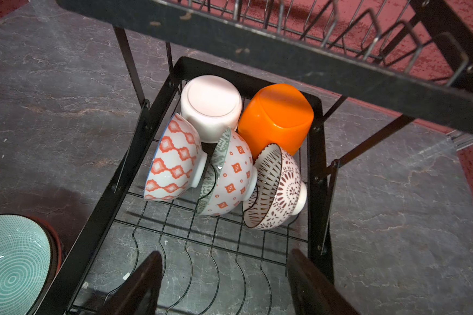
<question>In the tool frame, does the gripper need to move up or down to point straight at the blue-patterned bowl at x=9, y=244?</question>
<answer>down</answer>
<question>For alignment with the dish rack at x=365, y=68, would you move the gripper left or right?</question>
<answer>right</answer>
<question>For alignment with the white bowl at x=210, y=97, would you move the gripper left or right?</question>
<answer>left</answer>
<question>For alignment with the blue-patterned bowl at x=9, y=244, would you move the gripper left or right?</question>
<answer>left</answer>
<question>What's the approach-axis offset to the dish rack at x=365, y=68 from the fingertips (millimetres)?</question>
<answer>34 millimetres</answer>
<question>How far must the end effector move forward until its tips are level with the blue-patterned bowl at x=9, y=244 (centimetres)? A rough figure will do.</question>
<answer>8 centimetres</answer>
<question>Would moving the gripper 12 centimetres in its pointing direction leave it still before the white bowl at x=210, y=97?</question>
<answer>yes</answer>
